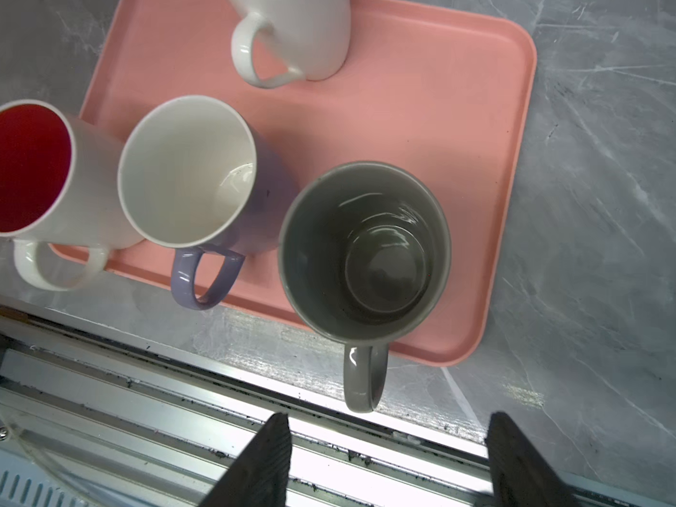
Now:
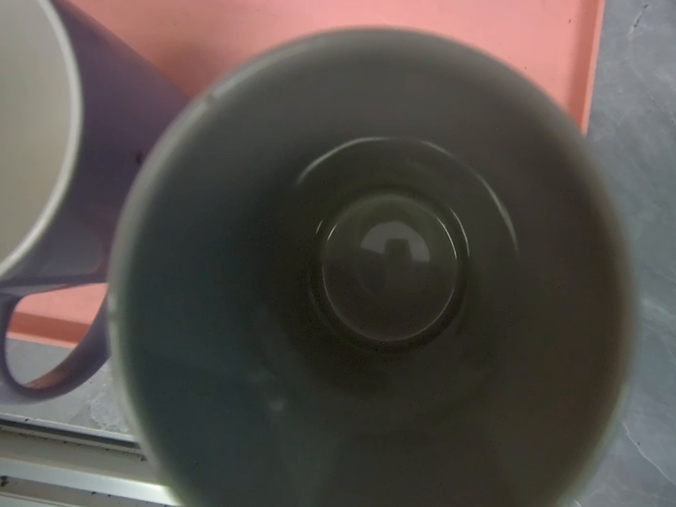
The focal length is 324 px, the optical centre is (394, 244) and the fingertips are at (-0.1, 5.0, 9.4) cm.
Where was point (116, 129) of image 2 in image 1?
[261, 179]
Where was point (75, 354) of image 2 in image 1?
[212, 288]
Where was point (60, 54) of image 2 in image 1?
[248, 147]
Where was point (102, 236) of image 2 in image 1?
[244, 229]
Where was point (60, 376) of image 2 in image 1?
[206, 298]
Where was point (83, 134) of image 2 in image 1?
[253, 183]
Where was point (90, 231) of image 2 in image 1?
[240, 224]
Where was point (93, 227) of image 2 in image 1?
[241, 223]
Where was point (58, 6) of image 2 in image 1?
[249, 126]
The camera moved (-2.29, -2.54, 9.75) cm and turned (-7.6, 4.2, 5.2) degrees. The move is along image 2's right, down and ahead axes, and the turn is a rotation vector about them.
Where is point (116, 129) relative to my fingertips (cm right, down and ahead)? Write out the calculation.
In image 1: (261, 179)
Lens distortion: small
Corrected for the turn = (261, 179) rotated by (7.6, -4.2, -5.2) degrees = (219, 144)
Parallax in x = 219 - 116 = 103 px
Pixels from centre = 219 - 394 = -175 px
Depth = (focal length × move right - pixels from centre × move ahead) / parallax = (324 × (-2.29) - (-175) × 9.75) / 103 = (-741.96 - (-1706.25)) / 103 = 964.29 / 103 = 9.4 cm
Right of the camera ≈ -8.1 cm
Down from the camera ≈ -3.1 cm
From the fingertips = (right, down, depth) - fingertips = (-8.1, -3.1, 9.4) - (-0.1, 5.0, 9.4) = (-8.0, -8.1, 0.0) cm
Between the fingers? no
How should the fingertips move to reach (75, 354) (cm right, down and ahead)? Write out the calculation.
In image 1: (212, 288)
Lens distortion: small
Corrected for the turn = (212, 288) rotated by (7.6, -4.2, -5.2) degrees = (185, 264)
Parallax in x = 185 - 75 = 110 px
Pixels from centre = 185 - 394 = -209 px
Depth = (focal length × move right - pixels from centre × move ahead) / parallax = (324 × (-2.29) - (-209) × 9.75) / 110 = (-741.96 - (-2037.75)) / 110 = 1295.79 / 110 = 11.8 cm
Right of the camera ≈ -11.6 cm
Down from the camera ≈ 3.8 cm
From the fingertips = (right, down, depth) - fingertips = (-11.6, 3.8, 11.8) - (-0.1, 5.0, 9.4) = (-11.5, -1.2, 2.4) cm
Between the fingers? no
